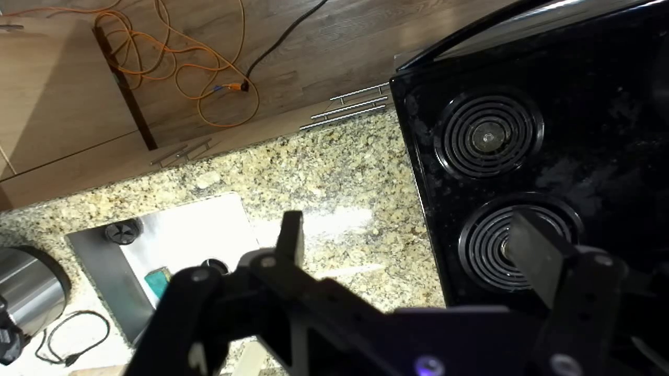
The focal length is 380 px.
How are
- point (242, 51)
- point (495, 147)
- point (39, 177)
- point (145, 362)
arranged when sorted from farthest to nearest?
point (242, 51) > point (39, 177) > point (495, 147) > point (145, 362)

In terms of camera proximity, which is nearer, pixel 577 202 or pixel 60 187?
pixel 577 202

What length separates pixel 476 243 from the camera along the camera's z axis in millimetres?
776

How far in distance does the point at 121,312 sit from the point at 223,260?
33.2 cm

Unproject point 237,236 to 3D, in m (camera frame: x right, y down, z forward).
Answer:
(-0.266, 0.128, 1.024)

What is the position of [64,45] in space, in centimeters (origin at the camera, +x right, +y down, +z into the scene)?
(-90.8, -47.9, 127.6)

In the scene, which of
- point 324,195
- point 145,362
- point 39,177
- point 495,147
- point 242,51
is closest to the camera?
point 145,362

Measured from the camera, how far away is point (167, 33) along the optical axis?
1.570m

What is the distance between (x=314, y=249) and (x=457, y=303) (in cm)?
33.9

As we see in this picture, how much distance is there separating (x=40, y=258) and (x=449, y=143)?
1.023 meters

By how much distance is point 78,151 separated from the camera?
3.895 ft

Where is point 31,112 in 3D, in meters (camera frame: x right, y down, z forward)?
(-0.858, -0.216, 1.078)

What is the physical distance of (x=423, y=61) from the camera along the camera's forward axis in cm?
68.9

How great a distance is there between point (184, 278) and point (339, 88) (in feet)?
4.937

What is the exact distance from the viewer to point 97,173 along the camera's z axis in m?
1.124

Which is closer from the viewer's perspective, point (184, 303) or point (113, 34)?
point (184, 303)

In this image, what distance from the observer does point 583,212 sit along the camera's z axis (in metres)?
0.731

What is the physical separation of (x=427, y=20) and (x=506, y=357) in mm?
1521

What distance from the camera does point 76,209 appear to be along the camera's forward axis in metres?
0.912

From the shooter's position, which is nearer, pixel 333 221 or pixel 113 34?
pixel 333 221

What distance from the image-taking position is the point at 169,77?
163.6 centimetres

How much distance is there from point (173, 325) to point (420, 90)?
658 millimetres

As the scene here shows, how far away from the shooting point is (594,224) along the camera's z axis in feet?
2.419
